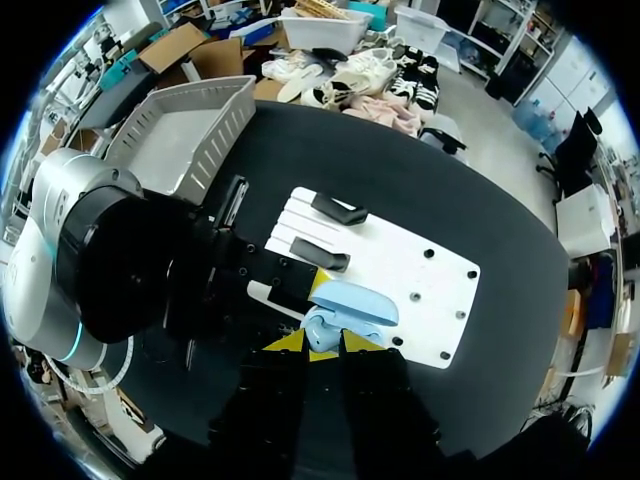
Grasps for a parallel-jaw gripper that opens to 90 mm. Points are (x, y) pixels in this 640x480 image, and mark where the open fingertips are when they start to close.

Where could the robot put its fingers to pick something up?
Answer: [[331, 229], [344, 201]]

